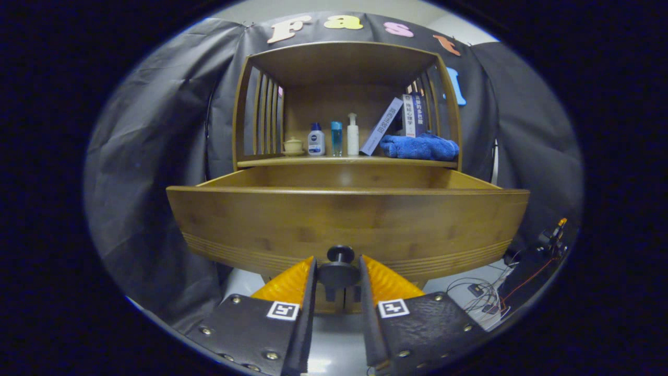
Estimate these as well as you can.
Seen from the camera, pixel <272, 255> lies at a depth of 16.2 centimeters.
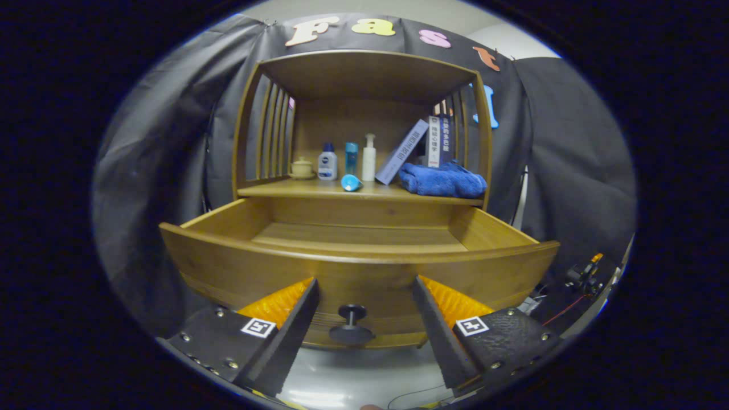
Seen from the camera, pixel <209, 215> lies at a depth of 22.6 centimeters.
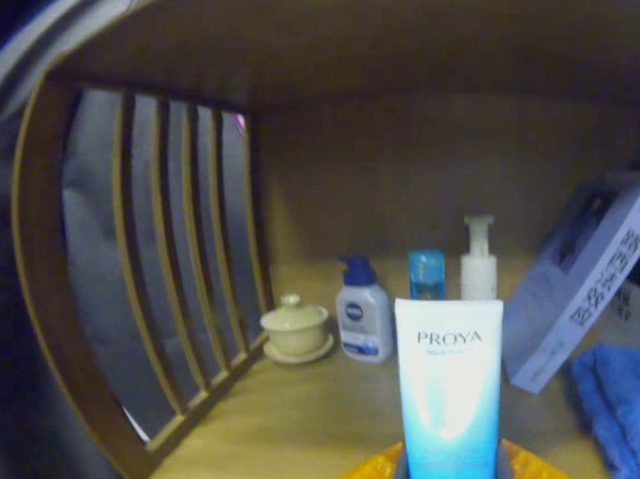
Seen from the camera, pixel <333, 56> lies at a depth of 31.3 centimeters.
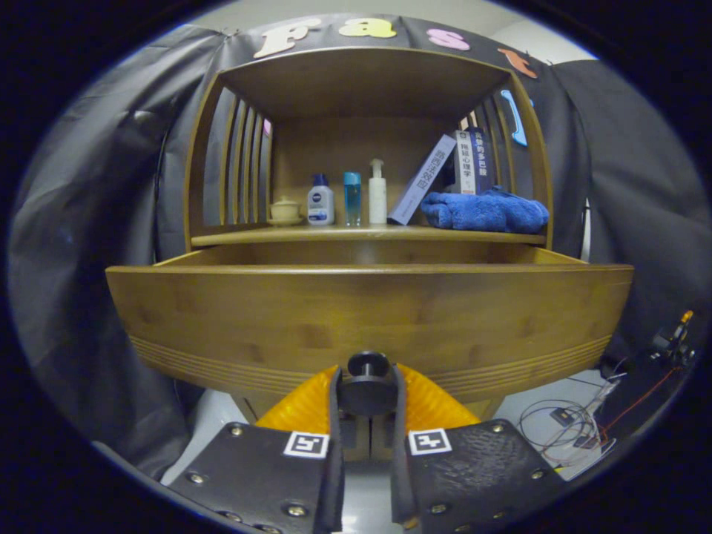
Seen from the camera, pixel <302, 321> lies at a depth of 15.0 centimeters.
